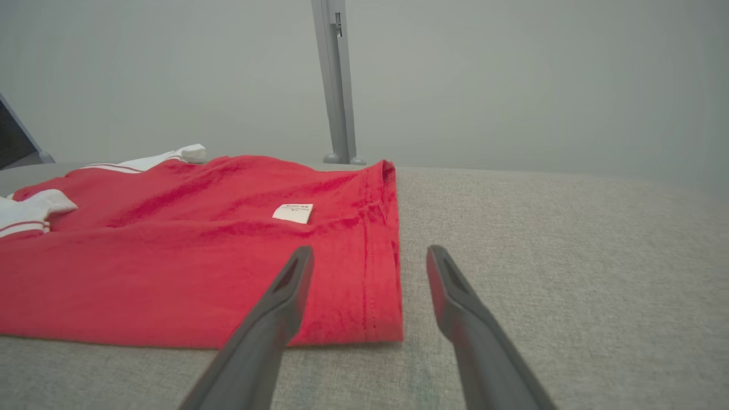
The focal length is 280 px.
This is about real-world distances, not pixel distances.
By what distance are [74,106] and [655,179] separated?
1.347 m

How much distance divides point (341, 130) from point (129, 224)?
46.2cm

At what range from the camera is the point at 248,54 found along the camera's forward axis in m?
0.546

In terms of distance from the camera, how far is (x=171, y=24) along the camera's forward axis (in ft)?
1.762

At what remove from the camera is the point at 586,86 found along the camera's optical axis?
1.463 ft

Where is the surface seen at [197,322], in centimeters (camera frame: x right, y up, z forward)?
(-8.6, -4.8, 14.4)

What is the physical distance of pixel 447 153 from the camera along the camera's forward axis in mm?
573

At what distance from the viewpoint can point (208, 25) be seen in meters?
0.527

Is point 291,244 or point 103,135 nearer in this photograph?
point 291,244

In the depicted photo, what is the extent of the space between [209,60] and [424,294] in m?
0.660

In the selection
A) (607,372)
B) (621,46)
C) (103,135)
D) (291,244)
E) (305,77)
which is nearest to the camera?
(607,372)

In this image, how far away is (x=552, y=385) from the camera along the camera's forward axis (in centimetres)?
12.1

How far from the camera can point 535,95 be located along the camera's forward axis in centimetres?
47.3

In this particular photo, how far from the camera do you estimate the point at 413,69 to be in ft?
1.617

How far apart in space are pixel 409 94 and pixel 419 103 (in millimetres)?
24

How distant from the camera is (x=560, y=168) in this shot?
1.761ft

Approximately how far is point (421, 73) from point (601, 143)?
0.348 meters

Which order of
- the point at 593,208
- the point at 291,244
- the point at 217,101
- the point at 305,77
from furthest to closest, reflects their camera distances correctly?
the point at 217,101
the point at 305,77
the point at 593,208
the point at 291,244

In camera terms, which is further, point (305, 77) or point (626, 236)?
point (305, 77)

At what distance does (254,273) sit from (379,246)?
7.7cm

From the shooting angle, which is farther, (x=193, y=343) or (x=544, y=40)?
(x=544, y=40)

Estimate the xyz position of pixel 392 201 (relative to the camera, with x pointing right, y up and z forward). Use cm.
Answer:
(2.3, 2.2, 23.4)

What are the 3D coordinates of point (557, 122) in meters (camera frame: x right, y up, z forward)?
(0.344, 0.188, 0.490)
